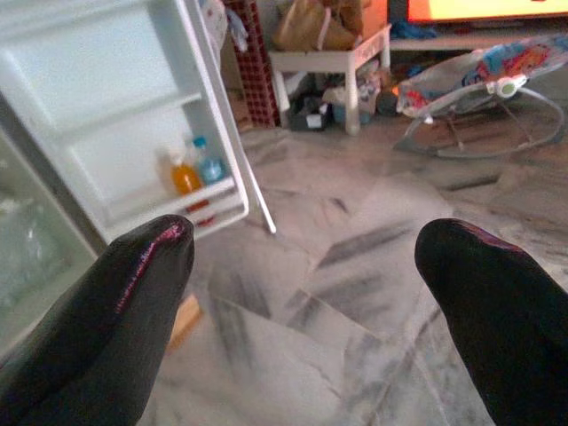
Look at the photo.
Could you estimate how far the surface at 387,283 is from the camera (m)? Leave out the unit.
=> 1.039
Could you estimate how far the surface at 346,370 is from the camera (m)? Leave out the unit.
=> 0.870
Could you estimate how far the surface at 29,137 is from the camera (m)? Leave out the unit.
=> 0.655
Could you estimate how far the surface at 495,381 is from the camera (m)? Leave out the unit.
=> 0.073
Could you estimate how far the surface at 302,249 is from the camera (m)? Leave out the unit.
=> 1.219
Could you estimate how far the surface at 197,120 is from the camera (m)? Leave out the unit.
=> 0.847
